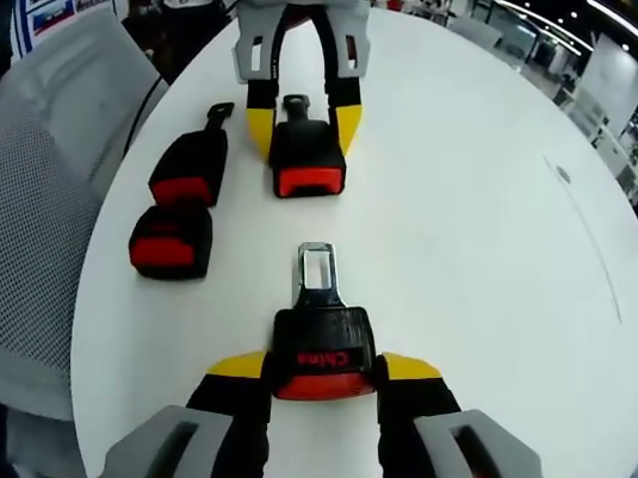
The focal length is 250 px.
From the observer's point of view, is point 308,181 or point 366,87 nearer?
point 308,181

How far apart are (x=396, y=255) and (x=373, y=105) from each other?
203mm

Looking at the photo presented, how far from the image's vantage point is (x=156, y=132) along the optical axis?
228 mm

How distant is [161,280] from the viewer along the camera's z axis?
0.15 meters

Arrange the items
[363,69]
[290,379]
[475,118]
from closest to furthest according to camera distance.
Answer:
1. [290,379]
2. [363,69]
3. [475,118]

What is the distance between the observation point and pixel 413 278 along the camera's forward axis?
0.530 feet

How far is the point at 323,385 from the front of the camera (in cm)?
10.1

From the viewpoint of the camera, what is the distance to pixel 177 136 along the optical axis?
22.5 centimetres

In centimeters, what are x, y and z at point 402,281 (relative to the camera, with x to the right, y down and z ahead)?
(5.5, 2.9, 16.0)

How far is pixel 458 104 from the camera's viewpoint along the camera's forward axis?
31.3 centimetres

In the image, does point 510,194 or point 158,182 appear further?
point 510,194

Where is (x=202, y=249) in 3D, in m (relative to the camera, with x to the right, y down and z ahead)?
(-0.070, 0.007, 0.141)

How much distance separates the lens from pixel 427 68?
15.37 inches

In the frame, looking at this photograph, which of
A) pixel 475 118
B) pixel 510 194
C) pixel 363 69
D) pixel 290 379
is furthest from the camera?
pixel 475 118

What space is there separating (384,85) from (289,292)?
0.32 meters

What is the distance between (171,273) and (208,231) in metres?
0.04

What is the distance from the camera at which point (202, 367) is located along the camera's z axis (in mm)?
122

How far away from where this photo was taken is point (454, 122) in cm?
27.8

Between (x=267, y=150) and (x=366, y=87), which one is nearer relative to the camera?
(x=267, y=150)

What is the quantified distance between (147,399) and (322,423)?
0.11 metres

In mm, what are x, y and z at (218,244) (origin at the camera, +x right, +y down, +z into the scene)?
(-69, 4, 164)

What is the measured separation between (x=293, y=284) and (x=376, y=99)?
0.26 meters

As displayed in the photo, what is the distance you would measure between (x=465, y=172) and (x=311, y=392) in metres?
0.24
